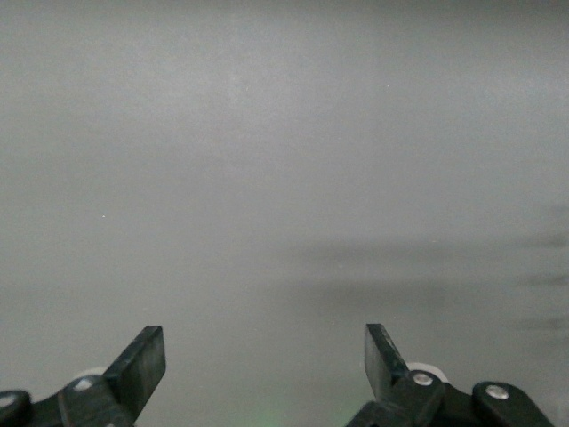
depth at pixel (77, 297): 23.5 inches
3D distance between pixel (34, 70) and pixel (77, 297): 14.7 inches
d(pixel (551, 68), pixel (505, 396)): 23.7 inches
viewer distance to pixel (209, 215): 22.2 inches
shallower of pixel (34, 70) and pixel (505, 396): pixel (505, 396)
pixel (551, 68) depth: 20.2 inches
